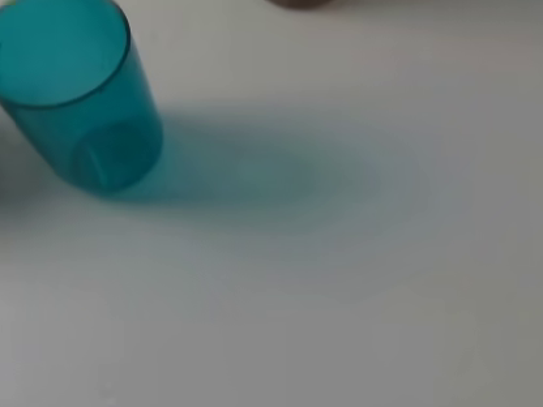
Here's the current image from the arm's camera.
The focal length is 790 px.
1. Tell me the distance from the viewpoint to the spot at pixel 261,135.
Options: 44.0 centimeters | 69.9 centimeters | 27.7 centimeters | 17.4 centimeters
44.0 centimeters
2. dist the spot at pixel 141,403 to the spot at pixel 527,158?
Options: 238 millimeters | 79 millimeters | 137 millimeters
238 millimeters
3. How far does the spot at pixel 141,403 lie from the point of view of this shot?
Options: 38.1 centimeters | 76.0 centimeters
38.1 centimeters
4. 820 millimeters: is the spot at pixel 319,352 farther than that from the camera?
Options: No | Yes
No
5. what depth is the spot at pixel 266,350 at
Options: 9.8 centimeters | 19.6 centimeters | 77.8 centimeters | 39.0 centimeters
39.0 centimeters
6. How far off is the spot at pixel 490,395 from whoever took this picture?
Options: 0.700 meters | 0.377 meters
0.377 meters
